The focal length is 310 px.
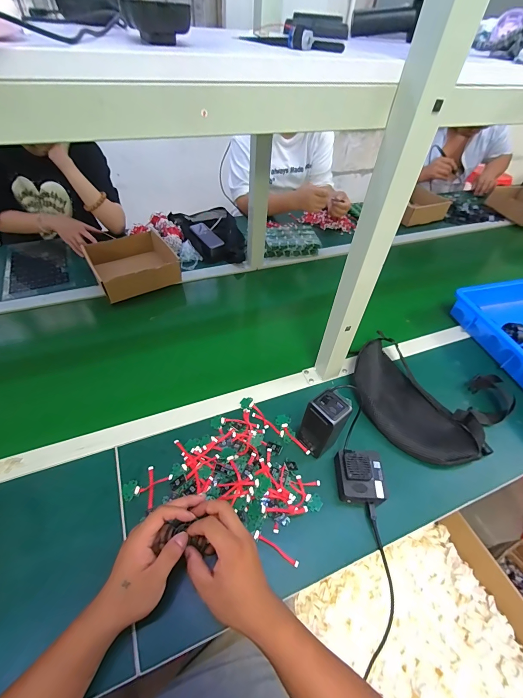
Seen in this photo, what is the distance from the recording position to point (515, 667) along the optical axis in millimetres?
693

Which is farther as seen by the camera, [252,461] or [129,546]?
[252,461]

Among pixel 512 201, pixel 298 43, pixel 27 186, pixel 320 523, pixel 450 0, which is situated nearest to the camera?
pixel 450 0

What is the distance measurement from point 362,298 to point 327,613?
75.3 cm

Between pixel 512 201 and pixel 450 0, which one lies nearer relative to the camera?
pixel 450 0

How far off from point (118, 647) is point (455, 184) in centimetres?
209.5

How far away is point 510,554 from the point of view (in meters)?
1.001

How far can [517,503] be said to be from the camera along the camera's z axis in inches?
49.21

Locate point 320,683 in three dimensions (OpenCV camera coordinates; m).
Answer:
(0.062, 0.353, 0.323)

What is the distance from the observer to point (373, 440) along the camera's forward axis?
579mm

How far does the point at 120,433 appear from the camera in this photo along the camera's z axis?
553 mm

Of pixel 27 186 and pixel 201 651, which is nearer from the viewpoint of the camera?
pixel 201 651

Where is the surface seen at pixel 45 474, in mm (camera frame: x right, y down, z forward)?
(-358, 207, 508)

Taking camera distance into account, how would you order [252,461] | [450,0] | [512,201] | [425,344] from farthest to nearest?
1. [512,201]
2. [425,344]
3. [252,461]
4. [450,0]

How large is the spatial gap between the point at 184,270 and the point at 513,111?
74.8 cm

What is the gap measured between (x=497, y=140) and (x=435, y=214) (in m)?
0.713

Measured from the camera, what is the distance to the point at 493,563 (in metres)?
0.801

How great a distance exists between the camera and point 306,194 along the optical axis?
1034mm

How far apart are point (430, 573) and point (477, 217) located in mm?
1253

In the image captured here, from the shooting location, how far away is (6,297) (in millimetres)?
810

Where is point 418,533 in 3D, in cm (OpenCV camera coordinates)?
(44.3, 52.1, 86.5)

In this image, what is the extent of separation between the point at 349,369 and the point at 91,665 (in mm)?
602

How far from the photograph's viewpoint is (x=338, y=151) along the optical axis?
48.60 inches
